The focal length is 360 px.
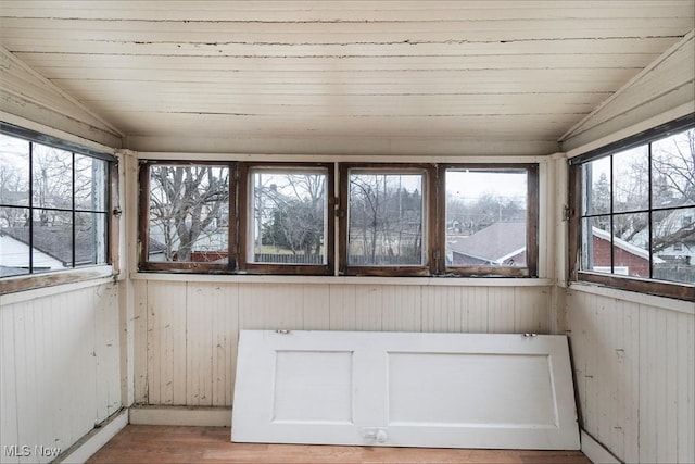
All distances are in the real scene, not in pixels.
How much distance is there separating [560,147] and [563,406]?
5.09 ft

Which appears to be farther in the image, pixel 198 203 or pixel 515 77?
pixel 198 203

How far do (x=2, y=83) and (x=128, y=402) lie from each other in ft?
6.14

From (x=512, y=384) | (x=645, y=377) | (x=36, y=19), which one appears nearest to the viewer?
(x=36, y=19)

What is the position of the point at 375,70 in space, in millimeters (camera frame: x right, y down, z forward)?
(126, -735, 1625)

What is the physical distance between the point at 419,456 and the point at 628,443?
101cm

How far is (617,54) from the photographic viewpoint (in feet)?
4.93

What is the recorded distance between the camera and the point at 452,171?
7.43 ft

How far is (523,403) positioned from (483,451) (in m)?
0.36

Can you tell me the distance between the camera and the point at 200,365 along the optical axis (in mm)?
2281

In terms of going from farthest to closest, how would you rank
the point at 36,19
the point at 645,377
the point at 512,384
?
the point at 512,384, the point at 645,377, the point at 36,19

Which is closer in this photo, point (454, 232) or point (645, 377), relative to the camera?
point (645, 377)

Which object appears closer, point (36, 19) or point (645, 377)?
point (36, 19)

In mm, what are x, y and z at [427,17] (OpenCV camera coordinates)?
(301, -807, 1349)

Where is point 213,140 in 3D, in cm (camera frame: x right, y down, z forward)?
(-86, -58, 229)

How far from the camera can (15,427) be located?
1.55 meters

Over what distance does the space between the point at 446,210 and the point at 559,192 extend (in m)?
0.68

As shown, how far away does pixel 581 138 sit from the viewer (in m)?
2.08

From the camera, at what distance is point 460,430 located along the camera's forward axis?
6.65ft

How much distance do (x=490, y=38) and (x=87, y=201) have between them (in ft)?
7.33

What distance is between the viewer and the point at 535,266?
2.24 m

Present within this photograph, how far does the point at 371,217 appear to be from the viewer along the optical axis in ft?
7.47

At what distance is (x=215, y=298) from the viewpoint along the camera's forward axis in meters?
2.27
